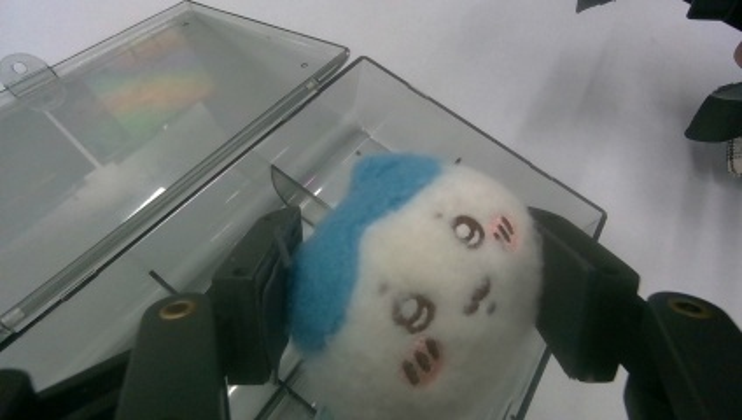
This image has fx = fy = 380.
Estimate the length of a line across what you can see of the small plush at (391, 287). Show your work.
Physical size ≈ 4.8 cm
Endpoints: (291, 287), (539, 287)
Size in pixels = 539 - 291 = 248 px
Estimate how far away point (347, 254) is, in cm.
6.7
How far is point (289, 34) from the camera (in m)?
0.228
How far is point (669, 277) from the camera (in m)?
0.195
